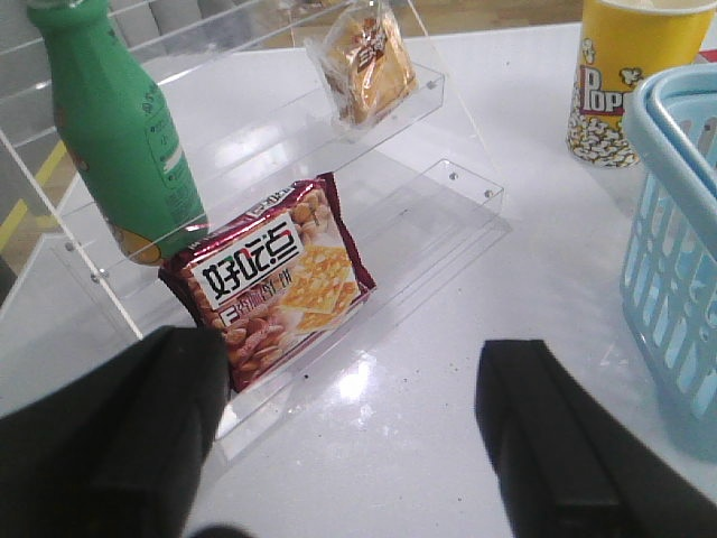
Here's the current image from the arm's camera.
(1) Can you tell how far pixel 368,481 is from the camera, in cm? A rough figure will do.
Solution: 38
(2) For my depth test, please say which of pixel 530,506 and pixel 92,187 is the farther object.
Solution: pixel 92,187
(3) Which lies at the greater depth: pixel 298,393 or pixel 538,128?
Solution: pixel 538,128
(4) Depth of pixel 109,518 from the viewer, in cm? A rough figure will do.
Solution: 7
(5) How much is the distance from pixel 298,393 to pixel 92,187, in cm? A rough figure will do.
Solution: 21
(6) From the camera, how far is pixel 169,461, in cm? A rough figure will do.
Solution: 8
